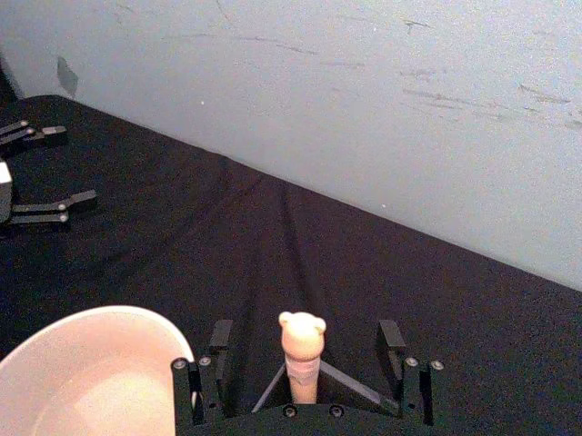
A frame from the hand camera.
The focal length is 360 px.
3D dist the spot at pixel 534,297 to the spot at pixel 348,51	316 mm.
range delta the spot at pixel 348,51 minus the spot at pixel 115,366	89 mm.
which farther the spot at pixel 356,216 vs the spot at pixel 534,297	The spot at pixel 356,216.
closer: the spot at pixel 75,211 or the spot at pixel 333,400	The spot at pixel 333,400.
